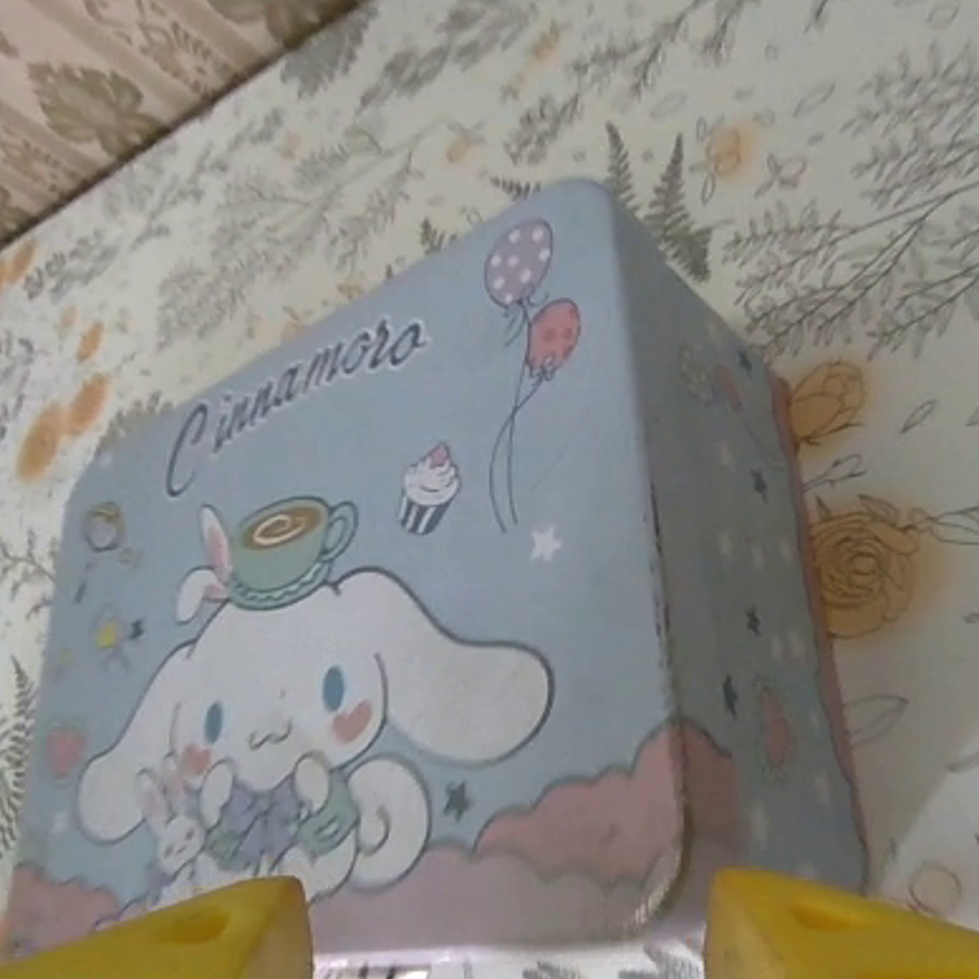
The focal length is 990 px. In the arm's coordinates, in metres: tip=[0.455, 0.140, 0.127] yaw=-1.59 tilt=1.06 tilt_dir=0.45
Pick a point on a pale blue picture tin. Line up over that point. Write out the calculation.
Pale blue picture tin: pixel (415, 624)
Going straight down, the gripper lands at: (908, 957)
Gap right in the image ≈ -0.046 m
Gap up in the image ≈ 0.052 m
Image right, in the arm's axes = (cos(yaw), sin(yaw)) = (cos(-1.59), sin(-1.59)) = (-0.019, -1.000)
Image up, in the arm's axes = (-sin(yaw), cos(yaw)) = (1.000, -0.019)
Move = gap right * image right + gap up * image up = -0.046 * (-0.019, -1.000) + 0.052 * (1.000, -0.019) = (0.053, 0.045) m
Target = tip + move = (0.455, 0.140) + (0.053, 0.045) = (0.508, 0.185) m
Length of the move = sqrt(0.053^2 + 0.045^2) = 0.070 m
Lined up to begin with (within 0.02 m)? 0.070 >= 0.02, so no
